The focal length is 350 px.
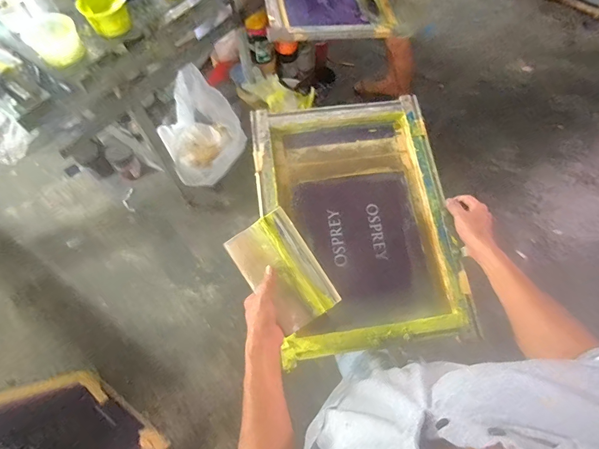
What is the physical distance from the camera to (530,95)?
1903 mm

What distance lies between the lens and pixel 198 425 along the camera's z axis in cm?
131.4

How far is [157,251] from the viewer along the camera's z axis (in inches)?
63.10

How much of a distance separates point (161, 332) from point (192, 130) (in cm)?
90.3

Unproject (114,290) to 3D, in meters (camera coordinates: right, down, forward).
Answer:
(-0.757, 0.272, 1.521)

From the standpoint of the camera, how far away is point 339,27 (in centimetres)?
116.7

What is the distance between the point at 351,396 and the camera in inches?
19.67

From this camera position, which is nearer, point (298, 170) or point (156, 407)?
point (298, 170)

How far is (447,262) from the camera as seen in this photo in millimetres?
698

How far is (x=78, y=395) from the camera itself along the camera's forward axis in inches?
46.95

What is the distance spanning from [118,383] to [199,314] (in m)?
0.358

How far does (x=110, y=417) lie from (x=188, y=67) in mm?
1284

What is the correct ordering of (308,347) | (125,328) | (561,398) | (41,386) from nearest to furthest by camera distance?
(561,398), (308,347), (41,386), (125,328)

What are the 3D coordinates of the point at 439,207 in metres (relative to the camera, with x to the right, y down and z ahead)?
(0.302, -0.037, 0.736)

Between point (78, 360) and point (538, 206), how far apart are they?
2100mm

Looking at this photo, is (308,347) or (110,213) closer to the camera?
(308,347)

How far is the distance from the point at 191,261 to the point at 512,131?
1.888m

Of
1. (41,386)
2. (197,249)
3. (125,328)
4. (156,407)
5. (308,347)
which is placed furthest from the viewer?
(197,249)

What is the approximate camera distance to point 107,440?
1.118 m

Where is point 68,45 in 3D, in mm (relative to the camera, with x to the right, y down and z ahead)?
(-554, -433, 900)

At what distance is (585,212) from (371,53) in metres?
1.423

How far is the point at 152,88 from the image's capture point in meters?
1.714

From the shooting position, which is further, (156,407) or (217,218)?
(217,218)
